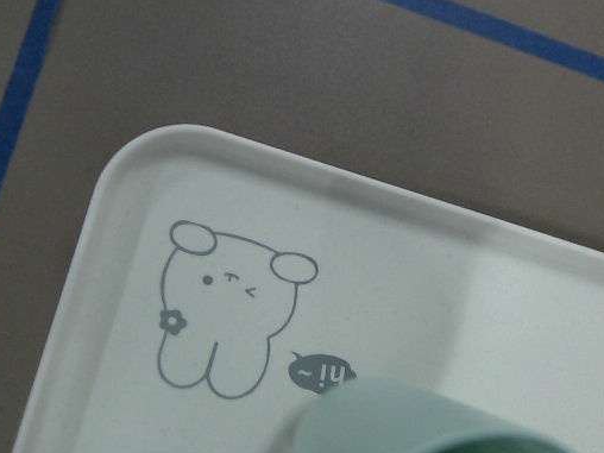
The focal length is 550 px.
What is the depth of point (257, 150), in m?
0.21
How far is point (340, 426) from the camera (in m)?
0.19
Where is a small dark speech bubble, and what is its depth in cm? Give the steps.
Pixel: (318, 373)
Edges: (287, 369), (352, 378)
Apparent span = √((352 − 287)² + (378 − 369)²) = 66 px
Actual span ≈ 2.6 cm
Depth = focal length × actual span ÷ apparent span = 550 × 2.6 ÷ 66 = 21.7 cm
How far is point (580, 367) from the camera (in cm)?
22.8
